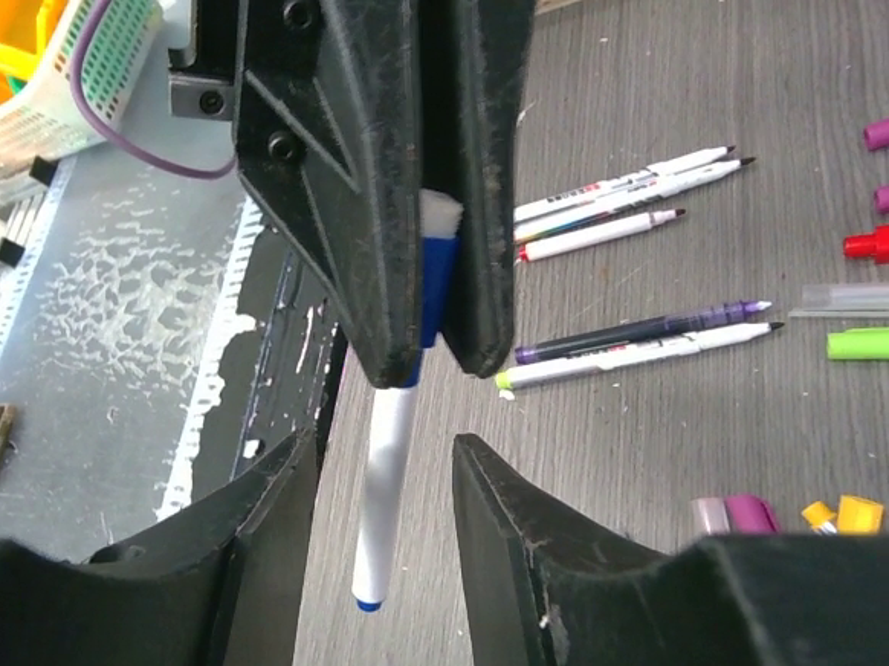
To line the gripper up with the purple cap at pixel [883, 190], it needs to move 21.1 cm to the right.
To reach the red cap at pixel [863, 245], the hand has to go right.
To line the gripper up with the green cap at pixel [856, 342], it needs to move 19.2 cm to the right.
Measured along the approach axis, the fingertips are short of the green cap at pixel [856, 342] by 8.3 cm.
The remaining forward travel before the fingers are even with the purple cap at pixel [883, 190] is 14.0 cm.
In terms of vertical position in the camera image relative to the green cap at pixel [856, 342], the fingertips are further down.
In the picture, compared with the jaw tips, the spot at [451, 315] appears higher.
